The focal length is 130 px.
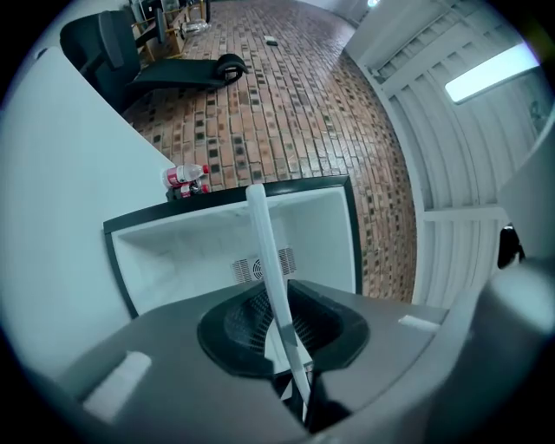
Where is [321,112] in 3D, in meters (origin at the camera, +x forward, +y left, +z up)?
(0.648, -0.262, 0.644)

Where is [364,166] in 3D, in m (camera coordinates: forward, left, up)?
(0.706, -0.544, 0.327)

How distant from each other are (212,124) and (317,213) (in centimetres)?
64.6

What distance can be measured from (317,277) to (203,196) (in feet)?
1.104

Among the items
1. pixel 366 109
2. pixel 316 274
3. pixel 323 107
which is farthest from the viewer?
pixel 366 109

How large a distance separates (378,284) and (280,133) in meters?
1.125

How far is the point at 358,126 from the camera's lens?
28.17 inches

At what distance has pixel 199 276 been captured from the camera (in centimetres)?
33.5

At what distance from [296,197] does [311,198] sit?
5.4 centimetres

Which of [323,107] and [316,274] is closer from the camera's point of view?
[316,274]

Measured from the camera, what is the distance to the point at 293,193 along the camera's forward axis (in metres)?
0.193

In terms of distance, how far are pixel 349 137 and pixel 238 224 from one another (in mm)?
829

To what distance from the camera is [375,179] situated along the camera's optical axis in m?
0.724

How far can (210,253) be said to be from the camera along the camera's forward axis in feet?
1.128

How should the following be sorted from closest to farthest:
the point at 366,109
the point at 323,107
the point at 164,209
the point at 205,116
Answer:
the point at 164,209 < the point at 205,116 < the point at 323,107 < the point at 366,109

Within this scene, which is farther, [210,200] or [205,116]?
[205,116]

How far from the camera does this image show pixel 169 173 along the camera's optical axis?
36.8 centimetres

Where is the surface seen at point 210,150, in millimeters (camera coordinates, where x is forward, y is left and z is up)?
(513, 306, 304)

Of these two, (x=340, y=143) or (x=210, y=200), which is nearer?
(x=210, y=200)

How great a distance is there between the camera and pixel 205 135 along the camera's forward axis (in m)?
0.507

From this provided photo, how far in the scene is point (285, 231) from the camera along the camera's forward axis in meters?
0.399

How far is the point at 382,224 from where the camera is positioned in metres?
0.731

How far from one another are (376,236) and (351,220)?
708 millimetres
